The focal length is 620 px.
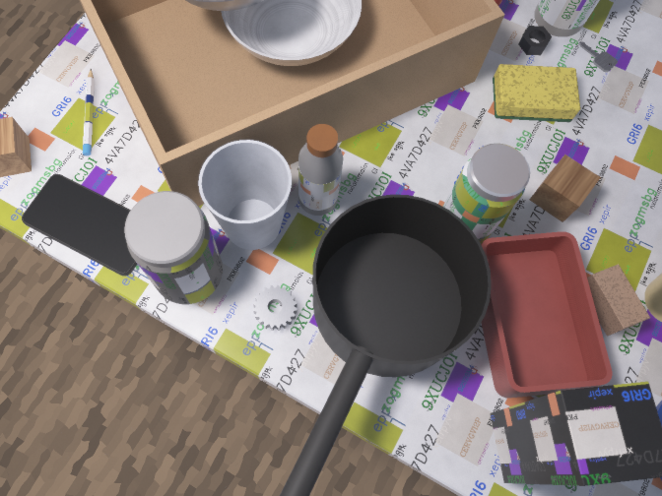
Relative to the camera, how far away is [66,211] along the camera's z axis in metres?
0.692

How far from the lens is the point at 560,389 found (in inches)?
24.23

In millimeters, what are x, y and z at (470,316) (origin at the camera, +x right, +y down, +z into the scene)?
(140, 69, 632)

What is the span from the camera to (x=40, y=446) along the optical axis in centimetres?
130.6

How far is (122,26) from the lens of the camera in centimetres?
79.0

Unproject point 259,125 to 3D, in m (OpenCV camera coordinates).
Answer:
(-0.072, -0.124, 0.623)

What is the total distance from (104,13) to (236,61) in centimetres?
18.0

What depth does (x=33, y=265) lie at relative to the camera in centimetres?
144.5

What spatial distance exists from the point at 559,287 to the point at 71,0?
1.606 meters

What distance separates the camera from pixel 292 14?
80.3cm

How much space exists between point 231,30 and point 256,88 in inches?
2.98

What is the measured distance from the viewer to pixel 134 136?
2.422 feet

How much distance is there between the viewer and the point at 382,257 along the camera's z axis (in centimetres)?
69.6

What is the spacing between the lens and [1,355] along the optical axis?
136.7 cm

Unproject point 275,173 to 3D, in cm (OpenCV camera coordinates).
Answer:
(-5.9, -7.8, 64.6)

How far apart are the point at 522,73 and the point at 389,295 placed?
0.322 m

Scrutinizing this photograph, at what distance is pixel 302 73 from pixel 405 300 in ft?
1.037
